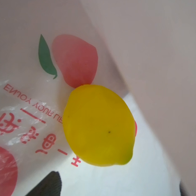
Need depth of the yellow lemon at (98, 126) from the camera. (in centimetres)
Roughly 12.8 centimetres from the viewpoint.
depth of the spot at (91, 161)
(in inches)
I'd estimate 5.1 inches.
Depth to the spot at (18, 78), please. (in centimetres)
Maybe 14.7 centimetres.
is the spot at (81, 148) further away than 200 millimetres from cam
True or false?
false
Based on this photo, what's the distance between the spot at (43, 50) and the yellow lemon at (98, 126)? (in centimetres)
9.1 centimetres
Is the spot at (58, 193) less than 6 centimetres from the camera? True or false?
false
